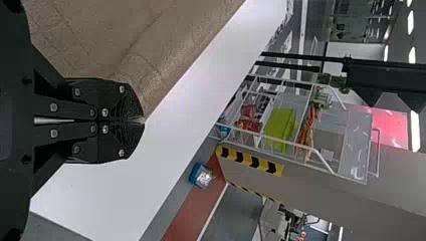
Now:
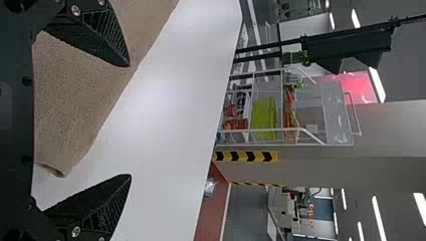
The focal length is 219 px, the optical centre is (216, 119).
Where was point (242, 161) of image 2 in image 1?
[245, 164]
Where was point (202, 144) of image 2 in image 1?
[197, 124]
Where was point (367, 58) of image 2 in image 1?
[411, 99]
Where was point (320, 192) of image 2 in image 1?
[317, 223]
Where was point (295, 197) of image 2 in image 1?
[290, 219]
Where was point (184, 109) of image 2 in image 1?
[186, 81]
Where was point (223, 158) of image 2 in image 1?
[228, 155]
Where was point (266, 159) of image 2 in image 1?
[270, 170]
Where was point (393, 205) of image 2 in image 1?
out of view
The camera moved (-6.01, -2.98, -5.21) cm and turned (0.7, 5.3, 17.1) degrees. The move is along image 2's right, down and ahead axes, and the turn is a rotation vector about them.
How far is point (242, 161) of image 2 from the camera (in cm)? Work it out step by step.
Match in image 1: (245, 164)
Lens distortion: small
Corrected for the turn = (245, 164) rotated by (-0.7, -5.3, -17.1) degrees = (237, 159)
Shift in x = 237 - 242 = -5 px, too small to triangulate
Estimated depth ≈ 254.6 cm
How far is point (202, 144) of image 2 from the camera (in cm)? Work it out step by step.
Match in image 1: (197, 124)
Lens distortion: small
Corrected for the turn = (197, 124) rotated by (-0.7, -5.3, -17.1) degrees = (179, 135)
Shift in x = 179 - 202 = -23 px
Pixels from centre = 179 - 216 = -37 px
Depth = (focal length * move right - pixels from centre * move ahead) / shift = (219 * (-6.01) - (-37) * (-5.21)) / (-23) = (-1316.19 - 192.77) / (-23) = -1508.96 / (-23) = 65.6 cm
